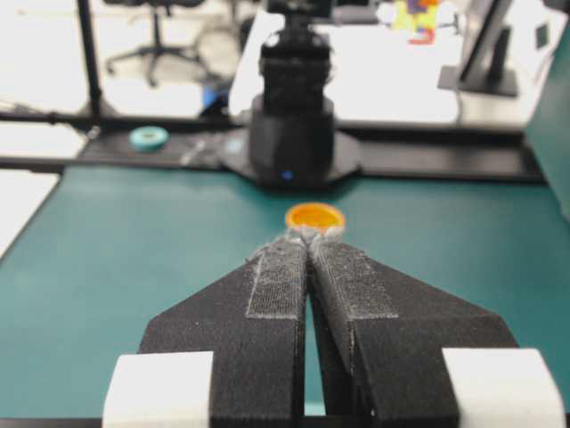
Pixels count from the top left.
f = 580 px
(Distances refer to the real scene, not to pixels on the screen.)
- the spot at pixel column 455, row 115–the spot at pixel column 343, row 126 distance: 9.9 inches.
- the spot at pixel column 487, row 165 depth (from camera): 33.8 inches.
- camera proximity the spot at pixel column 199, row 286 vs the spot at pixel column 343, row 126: The spot at pixel column 199, row 286.
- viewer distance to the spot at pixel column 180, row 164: 31.4 inches.
